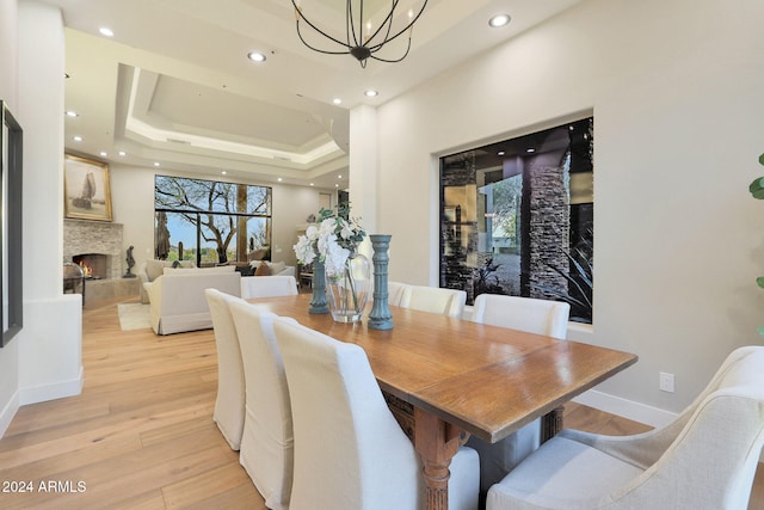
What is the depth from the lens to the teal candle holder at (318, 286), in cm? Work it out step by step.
Edges: (315, 260), (320, 314)
Actual span parallel to the image plane ≈ 34.9 cm
Span in the image = √((320 − 315)² + (314 − 260)²) = 54 px
Focal length ≈ 350 px
Depth = focal length × actual span / span in the image = 350 × 34.9 / 54 = 226.2 cm
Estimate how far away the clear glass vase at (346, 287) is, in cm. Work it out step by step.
Edges: (352, 254), (355, 322)
Actual span parallel to the image plane ≈ 37.6 cm
Span in the image = √((355 − 352)² + (322 − 254)²) = 68 px
Depth = focal length × actual span / span in the image = 350 × 37.6 / 68 = 193.5 cm
